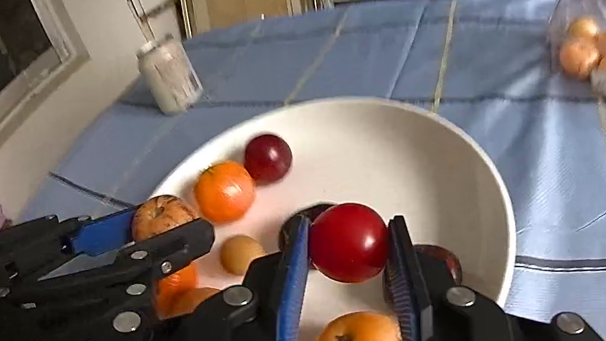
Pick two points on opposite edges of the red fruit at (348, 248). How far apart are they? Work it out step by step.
Real size ≈ 2.7 cm
Edge pixels: (348, 202), (348, 283)
Apparent size = 283 − 202 = 81 px
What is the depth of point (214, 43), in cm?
59.9
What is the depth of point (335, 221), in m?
0.116
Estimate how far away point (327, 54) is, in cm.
45.3
